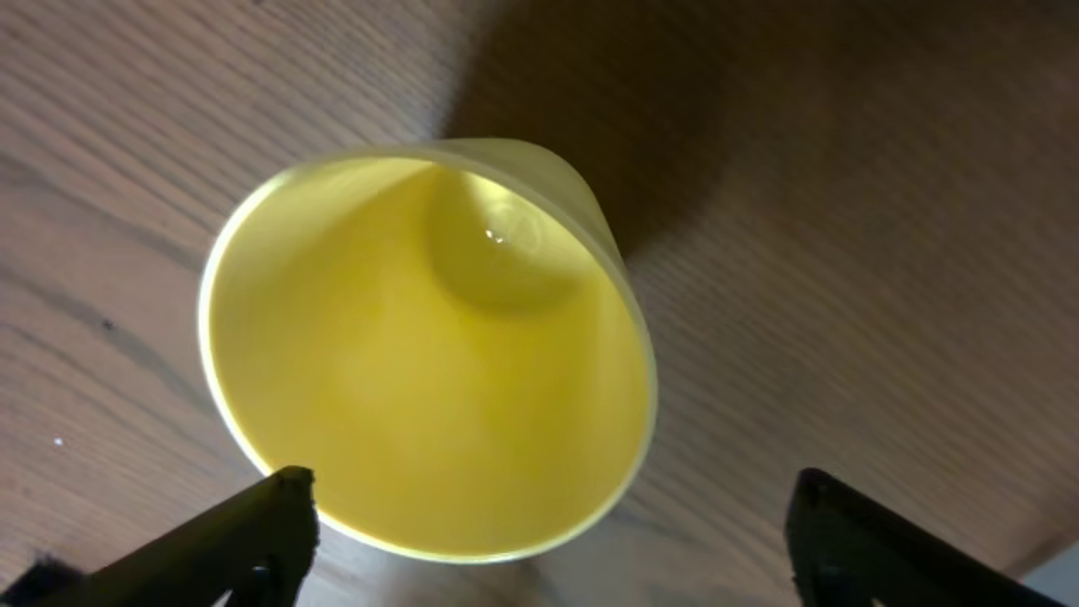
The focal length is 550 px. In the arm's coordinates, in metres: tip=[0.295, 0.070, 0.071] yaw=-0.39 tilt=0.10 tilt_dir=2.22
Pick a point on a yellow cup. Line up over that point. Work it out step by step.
Yellow cup: at (469, 429)
Going straight down, the gripper lands at: (561, 325)
Error right in the image ≈ -0.018 m
Error up in the image ≈ -0.006 m
Image right, in the arm's axes = (cos(yaw), sin(yaw)) = (cos(-0.39), sin(-0.39)) = (0.925, -0.380)
Image up, in the arm's axes = (-sin(yaw), cos(yaw)) = (0.380, 0.925)
Move = error right × image right + error up × image up = -0.018 × (0.925, -0.380) + (-0.006) × (0.380, 0.925) = (-0.019, 0.001) m
Goal = tip + move = (0.295, 0.070) + (-0.019, 0.001) = (0.276, 0.071) m
Distance to move = √((-0.019)² + 0.001²) = 0.019 m
Lined up to begin with (within 0.02 m)? 0.019 < 0.02, so yes
